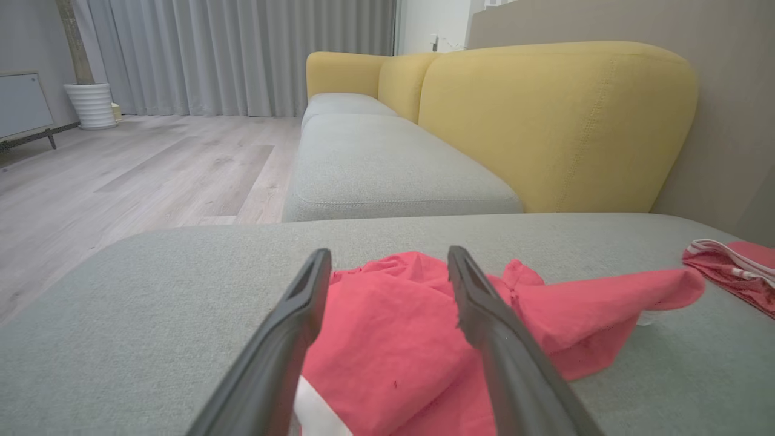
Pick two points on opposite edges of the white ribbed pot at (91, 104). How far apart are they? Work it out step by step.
Physical size: about 28.4 cm
Endpoints: (75, 108), (111, 101)
Apparent size = sqrt((111 - 75)^2 + (108 - 101)^2) = 37 px
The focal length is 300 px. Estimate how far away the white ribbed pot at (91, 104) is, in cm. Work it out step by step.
Distance from the camera = focal length * physical size / apparent size = 300 * 28.4 / 37 = 230.3 cm
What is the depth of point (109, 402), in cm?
19.3
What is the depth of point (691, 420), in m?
0.203
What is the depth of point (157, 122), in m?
2.856
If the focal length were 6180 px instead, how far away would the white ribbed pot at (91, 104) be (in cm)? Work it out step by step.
Distance from the camera = focal length * physical size / apparent size = 6180 * 28.4 / 37 = 4743.6 cm
